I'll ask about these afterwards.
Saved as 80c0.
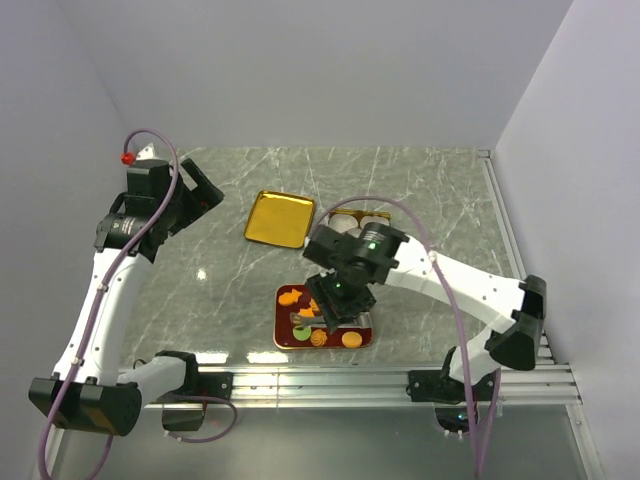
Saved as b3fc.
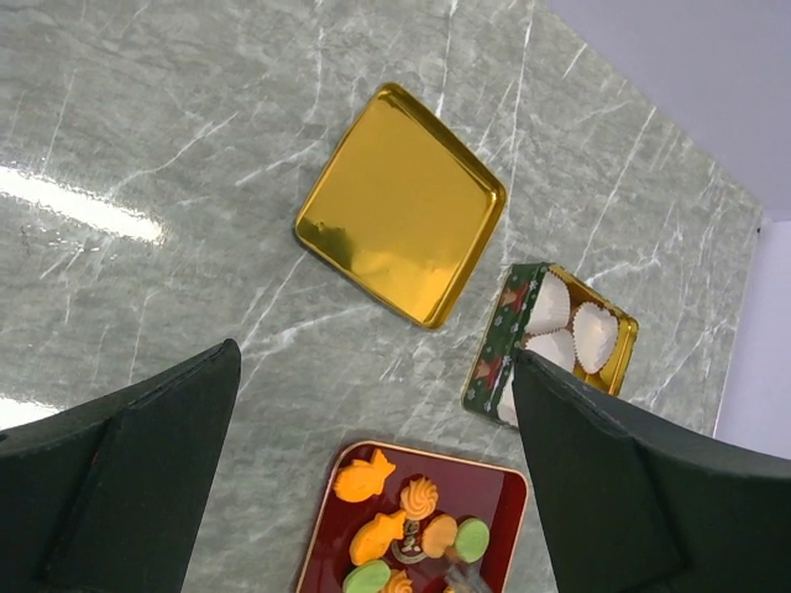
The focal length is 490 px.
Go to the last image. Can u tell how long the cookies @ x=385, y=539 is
approximately 63 millimeters

